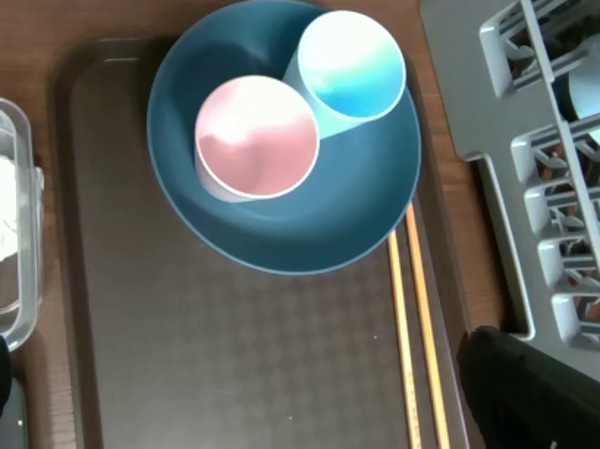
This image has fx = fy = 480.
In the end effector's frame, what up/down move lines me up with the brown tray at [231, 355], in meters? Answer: 0.19 m down
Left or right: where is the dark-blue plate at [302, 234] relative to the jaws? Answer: right
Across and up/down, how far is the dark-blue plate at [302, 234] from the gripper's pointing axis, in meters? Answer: 0.05 m to the right / 0.12 m down
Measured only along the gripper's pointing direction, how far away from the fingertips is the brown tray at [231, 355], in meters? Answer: roughly 0.18 m
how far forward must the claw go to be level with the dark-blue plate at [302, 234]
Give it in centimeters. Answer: roughly 24 cm
